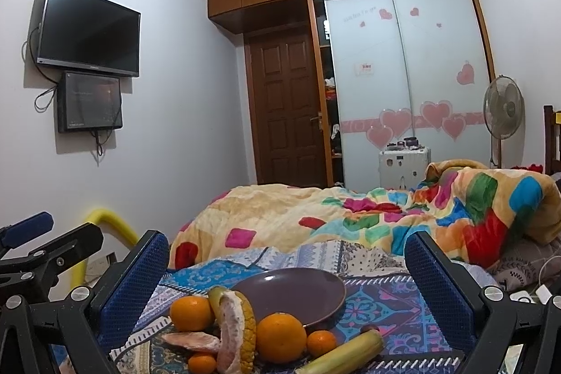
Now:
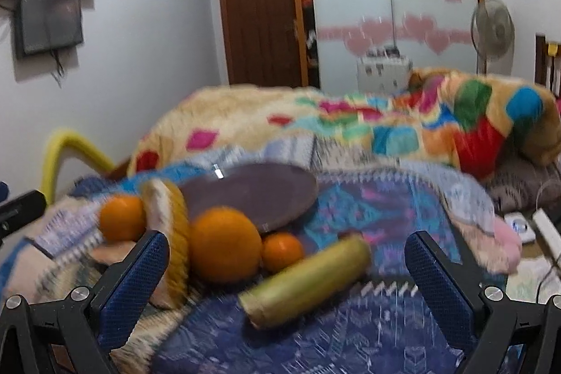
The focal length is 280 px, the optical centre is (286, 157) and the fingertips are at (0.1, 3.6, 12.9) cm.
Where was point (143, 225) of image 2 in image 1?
[211, 320]
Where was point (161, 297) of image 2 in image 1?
[236, 373]
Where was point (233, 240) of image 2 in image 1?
[287, 334]
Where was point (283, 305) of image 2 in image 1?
out of view
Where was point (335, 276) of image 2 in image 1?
[358, 357]
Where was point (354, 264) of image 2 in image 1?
[371, 349]
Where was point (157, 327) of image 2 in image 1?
out of view
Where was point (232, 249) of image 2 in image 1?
[286, 340]
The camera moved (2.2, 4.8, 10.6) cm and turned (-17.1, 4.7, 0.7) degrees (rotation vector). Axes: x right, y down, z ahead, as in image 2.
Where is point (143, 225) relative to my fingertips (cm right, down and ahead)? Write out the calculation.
Same point in image 1: (211, 320)
Lens distortion: too large to triangulate
Depth by eye: about 26.7 cm
Right of the camera: about -15.3 cm
Down from the camera: about 7.3 cm
From the fingertips = (right, down, depth) - fingertips = (-15.3, 7.3, 26.7) - (0.1, 3.6, 12.9) = (-15.4, 3.7, 13.8) cm
Between the fingers? no
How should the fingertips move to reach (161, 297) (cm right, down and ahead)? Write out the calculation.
Same point in image 1: (236, 373)
Lens distortion: too large to triangulate
Depth by eye: about 18.6 cm
Right of the camera: about -9.8 cm
Down from the camera: about 11.1 cm
From the fingertips = (right, down, depth) - fingertips = (-9.8, 11.1, 18.6) - (0.1, 3.6, 12.9) = (-9.9, 7.5, 5.7) cm
Between the fingers? no
